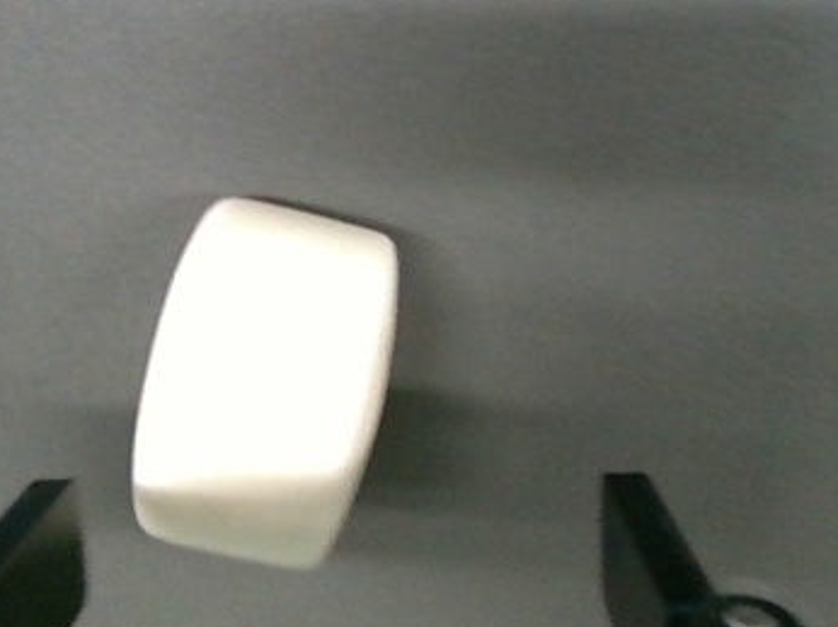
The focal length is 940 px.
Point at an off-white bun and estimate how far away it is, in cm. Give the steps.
Pixel: (267, 383)
Endpoints: (223, 554), (309, 211)
Size in the image = √((309 − 223)² + (554 − 211)²) = 354 px
True size ≈ 5.9 cm
Depth = focal length × true size ÷ size in the image = 940 × 5.9 ÷ 354 = 15.7 cm
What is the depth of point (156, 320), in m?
0.178
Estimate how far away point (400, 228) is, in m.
0.169
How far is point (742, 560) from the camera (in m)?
0.189
